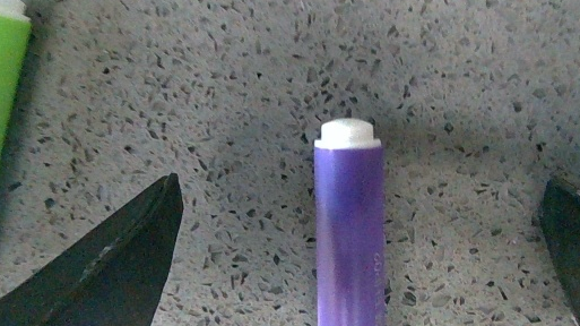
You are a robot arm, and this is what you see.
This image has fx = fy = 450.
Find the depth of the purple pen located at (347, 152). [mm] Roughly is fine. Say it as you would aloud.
Ninety-nine millimetres.
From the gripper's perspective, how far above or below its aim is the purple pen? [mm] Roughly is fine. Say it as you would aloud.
Up by ten millimetres.
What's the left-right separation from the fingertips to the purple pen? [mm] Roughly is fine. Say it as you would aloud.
Left by two millimetres.
